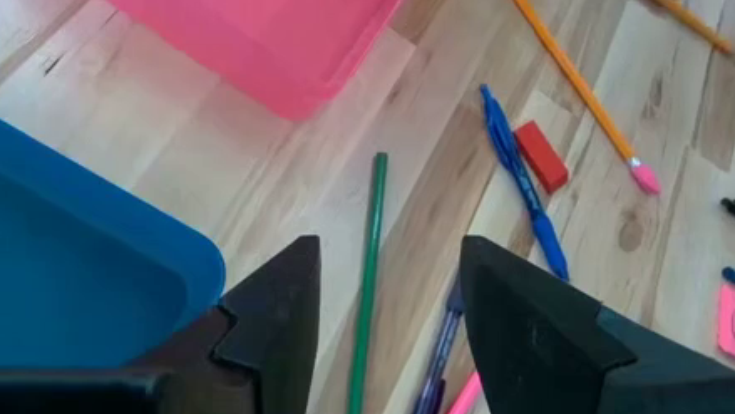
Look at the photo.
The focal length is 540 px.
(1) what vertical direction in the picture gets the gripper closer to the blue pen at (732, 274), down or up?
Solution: down
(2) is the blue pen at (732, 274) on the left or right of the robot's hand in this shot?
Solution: right
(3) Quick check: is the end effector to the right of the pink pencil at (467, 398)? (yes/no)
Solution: no
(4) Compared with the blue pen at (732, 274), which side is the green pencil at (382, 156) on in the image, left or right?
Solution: left
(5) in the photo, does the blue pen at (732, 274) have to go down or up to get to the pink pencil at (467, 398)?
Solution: down
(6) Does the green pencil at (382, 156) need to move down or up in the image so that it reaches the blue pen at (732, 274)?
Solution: down
